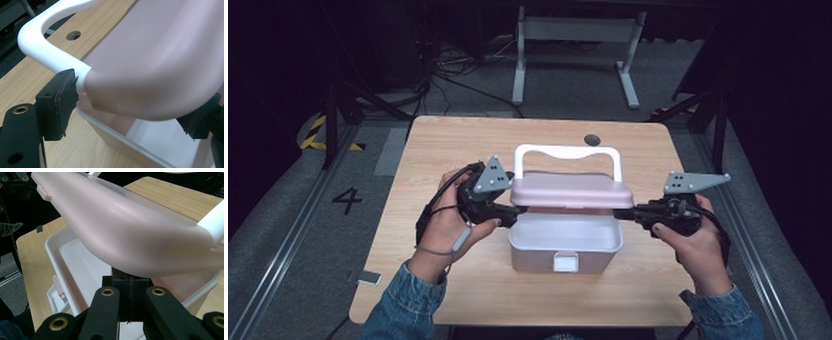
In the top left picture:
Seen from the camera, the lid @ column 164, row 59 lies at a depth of 6.0 cm.
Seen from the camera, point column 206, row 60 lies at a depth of 6.4 cm.
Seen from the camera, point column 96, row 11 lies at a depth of 55.9 cm.
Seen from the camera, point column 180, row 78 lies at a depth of 6.1 cm.
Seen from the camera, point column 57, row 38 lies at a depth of 50.3 cm.
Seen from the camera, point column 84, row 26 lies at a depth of 51.8 cm.
